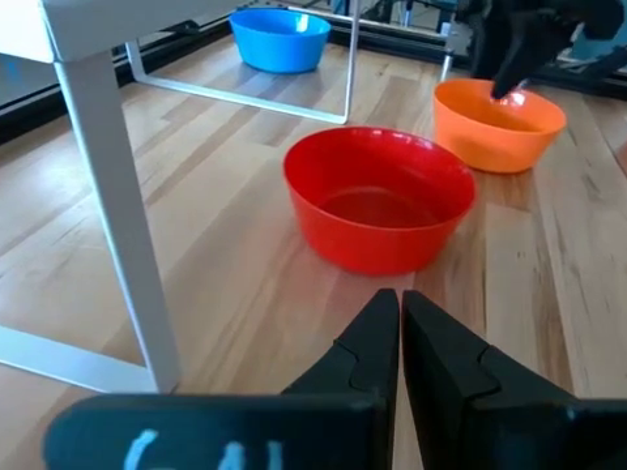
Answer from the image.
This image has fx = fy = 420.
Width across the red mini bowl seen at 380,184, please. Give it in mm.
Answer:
Approximately 112 mm
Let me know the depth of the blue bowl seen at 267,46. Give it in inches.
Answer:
Approximately 19.2 in
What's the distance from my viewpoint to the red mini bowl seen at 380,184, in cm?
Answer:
Approximately 32.2 cm
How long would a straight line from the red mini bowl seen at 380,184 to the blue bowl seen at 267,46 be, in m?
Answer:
Approximately 0.275 m
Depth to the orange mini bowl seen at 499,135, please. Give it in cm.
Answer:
Approximately 35.0 cm
